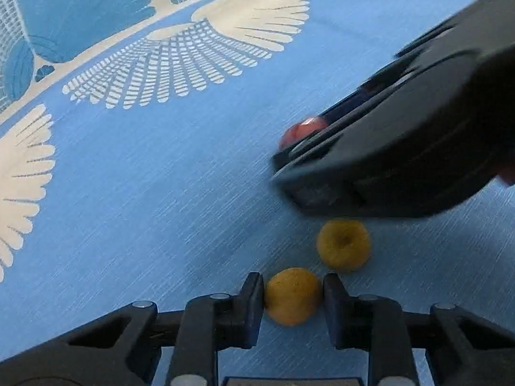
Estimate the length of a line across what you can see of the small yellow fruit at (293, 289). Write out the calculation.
Real size ≈ 2.5 cm
Opposite edges: (293, 267), (293, 326)
Apparent size = 326 - 267 = 59 px
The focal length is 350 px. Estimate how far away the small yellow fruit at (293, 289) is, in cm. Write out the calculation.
Depth = focal length × real size / apparent size = 350 × 2.5 / 59 = 14.8 cm
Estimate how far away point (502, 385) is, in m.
0.053
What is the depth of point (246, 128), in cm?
23.4
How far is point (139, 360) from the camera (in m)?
0.074
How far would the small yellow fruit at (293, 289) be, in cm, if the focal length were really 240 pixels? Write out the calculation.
Depth = focal length × real size / apparent size = 240 × 2.5 / 59 = 10.2 cm
